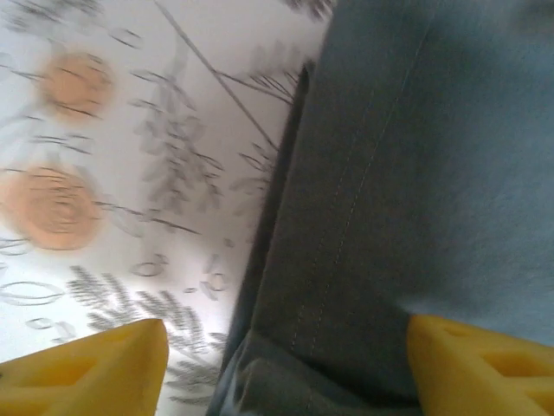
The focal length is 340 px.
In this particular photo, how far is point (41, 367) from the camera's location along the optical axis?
68 millimetres

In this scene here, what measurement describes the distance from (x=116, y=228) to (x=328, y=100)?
0.255ft

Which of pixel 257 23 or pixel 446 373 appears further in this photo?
pixel 257 23

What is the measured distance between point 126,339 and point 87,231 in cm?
4.6

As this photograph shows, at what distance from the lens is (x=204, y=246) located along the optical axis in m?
0.109

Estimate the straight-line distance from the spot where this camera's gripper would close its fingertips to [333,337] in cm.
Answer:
2.6

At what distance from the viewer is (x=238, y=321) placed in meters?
0.114

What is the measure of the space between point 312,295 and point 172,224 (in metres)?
0.051

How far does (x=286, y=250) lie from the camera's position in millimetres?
109

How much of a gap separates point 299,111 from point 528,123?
69 millimetres

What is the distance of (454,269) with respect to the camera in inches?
4.25

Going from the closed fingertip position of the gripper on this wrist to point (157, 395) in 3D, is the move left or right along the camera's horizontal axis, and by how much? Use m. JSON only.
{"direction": "left", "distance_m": 0.035}

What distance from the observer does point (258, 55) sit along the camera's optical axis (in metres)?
0.099

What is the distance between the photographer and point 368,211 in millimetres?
106

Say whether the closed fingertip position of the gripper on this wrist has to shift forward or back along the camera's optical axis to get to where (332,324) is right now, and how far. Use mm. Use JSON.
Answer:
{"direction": "forward", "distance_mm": 18}

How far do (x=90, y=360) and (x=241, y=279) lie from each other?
0.163ft

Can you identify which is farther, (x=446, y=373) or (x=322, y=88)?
(x=322, y=88)

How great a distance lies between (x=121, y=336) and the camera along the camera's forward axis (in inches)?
3.17

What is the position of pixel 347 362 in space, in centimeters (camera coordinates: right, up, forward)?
(2.3, -5.1, 11.2)

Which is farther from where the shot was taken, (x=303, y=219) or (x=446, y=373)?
(x=303, y=219)

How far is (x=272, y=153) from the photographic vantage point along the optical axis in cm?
10.4

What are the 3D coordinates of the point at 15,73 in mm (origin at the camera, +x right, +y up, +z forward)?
(-78, 40, 99)

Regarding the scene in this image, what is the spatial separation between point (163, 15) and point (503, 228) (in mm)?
122

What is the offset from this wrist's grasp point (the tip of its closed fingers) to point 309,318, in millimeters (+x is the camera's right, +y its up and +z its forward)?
(8, -2, 18)

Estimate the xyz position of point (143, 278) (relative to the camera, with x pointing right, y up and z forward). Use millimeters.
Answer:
(-45, -23, 111)
